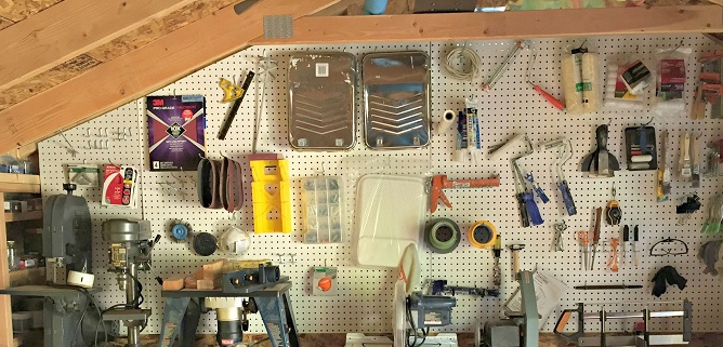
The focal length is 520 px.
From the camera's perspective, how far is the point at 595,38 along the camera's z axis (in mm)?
2173

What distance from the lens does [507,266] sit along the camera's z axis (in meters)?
2.25

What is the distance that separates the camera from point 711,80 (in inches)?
83.3

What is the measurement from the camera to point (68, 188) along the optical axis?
228 centimetres

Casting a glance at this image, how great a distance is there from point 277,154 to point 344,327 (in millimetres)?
828

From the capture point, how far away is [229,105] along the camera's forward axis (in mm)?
2318

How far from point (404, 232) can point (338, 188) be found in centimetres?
35

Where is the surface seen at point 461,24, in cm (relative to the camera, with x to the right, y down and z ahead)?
(40, -60, 208)

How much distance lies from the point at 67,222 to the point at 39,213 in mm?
353

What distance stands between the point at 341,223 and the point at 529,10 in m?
1.18

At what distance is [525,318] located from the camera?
2026 millimetres

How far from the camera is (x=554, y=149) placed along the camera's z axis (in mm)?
2201

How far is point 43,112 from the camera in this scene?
83.5 inches

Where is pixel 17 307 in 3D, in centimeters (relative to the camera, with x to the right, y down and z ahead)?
(-151, 59, 234)

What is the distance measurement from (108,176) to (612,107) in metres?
2.20

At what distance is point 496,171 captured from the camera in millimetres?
2230

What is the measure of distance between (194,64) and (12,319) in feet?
4.46

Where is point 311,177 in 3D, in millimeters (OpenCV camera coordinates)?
(-220, 19, 2290)
